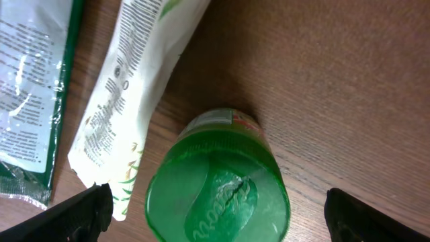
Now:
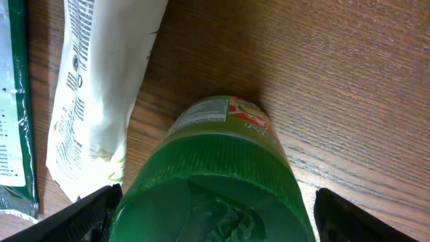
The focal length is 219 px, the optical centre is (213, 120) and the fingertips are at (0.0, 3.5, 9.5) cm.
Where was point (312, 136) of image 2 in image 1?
[295, 147]
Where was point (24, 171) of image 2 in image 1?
[47, 159]
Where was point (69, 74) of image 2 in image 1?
[109, 79]
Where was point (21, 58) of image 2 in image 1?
[67, 63]
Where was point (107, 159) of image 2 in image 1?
[133, 148]
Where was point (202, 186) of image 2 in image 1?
[218, 159]
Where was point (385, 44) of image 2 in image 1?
[351, 81]
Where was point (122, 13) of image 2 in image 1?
[166, 41]
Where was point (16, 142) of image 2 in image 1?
[47, 132]
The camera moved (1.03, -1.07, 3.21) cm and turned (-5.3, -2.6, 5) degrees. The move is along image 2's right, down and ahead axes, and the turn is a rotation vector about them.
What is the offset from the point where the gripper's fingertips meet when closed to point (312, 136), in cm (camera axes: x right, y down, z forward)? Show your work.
Match in image 1: (295, 147)
Lens distortion: small
With the camera's turn undone = (295, 147) rotated by (5.3, 2.6, -5) degrees = (307, 119)
Parallax in y = 119 - 136 = -17 px
Pixels from centre = 119 - 120 = -1 px
Depth = (focal length · move down - pixels from centre · move ahead) / parallax = (219 · (-1.07) - (-1) · 3.21) / (-17) = (-234.33 - (-3.21)) / (-17) = -231.12 / (-17) = 13.6 cm
Right of the camera = (x - centre x) · depth / focal length = (312 - 213) · 13.6 / 219 = 6.1 cm
Down from the camera = (y - centre y) · depth / focal length = (136 - 120) · 13.6 / 219 = 1.0 cm
Offset = (right, down, depth) - fingertips = (6.1, 1.0, 13.6) - (0.0, 3.5, 9.5) = (6.1, -2.5, 4.1) cm
Would closing now pinch that exact spot? no
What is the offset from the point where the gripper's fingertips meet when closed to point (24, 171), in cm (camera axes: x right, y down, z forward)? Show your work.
Match in image 1: (47, 159)
Lens distortion: small
With the camera's turn undone = (47, 159) rotated by (5.3, 2.6, -5) degrees = (67, 151)
Parallax in x = 67 - 24 = 43 px
Pixels from centre = 67 - 213 = -146 px
Depth = (focal length · move right - pixels from centre · move ahead) / parallax = (219 · 1.03 - (-146) · 3.21) / 43 = (225.57 - (-468.66)) / 43 = 694.23 / 43 = 16.1 cm
Right of the camera ≈ -14.1 cm
Down from the camera ≈ 3.9 cm
Offset = (right, down, depth) - fingertips = (-14.1, 3.9, 16.1) - (0.0, 3.5, 9.5) = (-14.1, 0.4, 6.6) cm
Would closing now pinch that exact spot? no
